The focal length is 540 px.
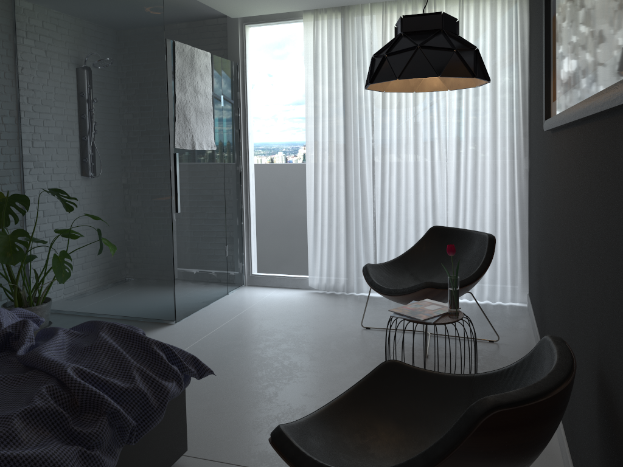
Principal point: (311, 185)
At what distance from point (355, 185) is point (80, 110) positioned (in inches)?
90.4

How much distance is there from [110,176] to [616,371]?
3662mm

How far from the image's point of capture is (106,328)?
1.92 metres

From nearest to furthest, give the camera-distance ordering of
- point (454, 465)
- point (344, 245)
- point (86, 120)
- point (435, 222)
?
1. point (454, 465)
2. point (86, 120)
3. point (435, 222)
4. point (344, 245)

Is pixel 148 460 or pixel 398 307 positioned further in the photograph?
pixel 398 307

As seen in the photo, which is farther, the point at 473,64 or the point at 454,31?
the point at 454,31

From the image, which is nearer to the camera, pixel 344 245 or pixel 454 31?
pixel 454 31

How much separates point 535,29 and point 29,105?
385 cm

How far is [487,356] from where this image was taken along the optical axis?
3248mm

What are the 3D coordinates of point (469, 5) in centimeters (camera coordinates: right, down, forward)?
(127, -144, 430)

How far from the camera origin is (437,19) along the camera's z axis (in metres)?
2.47

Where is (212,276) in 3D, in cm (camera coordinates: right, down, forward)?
(-84, 77, 453)

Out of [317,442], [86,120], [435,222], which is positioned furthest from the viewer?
[435,222]

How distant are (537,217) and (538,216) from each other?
5 cm

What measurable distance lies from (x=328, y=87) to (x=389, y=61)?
2.22 metres

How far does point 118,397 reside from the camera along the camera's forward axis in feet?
5.48

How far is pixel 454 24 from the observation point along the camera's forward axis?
8.49ft

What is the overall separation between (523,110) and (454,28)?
1.90m

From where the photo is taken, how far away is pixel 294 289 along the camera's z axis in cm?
494

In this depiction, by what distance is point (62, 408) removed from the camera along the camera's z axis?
156cm

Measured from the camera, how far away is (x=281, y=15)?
4.85m

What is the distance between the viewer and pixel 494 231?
14.1 ft

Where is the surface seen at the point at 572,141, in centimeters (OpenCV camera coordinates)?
(96, -16, 197)
